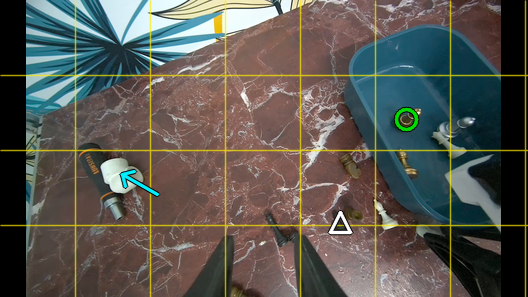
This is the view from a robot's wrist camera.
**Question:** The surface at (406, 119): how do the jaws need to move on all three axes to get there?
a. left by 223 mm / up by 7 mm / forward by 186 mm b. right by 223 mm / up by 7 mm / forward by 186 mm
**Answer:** b

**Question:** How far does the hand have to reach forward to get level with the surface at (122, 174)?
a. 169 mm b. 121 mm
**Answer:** a

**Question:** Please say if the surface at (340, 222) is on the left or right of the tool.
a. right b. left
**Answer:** a

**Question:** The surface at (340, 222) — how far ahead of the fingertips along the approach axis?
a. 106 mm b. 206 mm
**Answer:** a

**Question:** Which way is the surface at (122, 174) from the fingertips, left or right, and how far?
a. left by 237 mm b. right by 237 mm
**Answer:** a

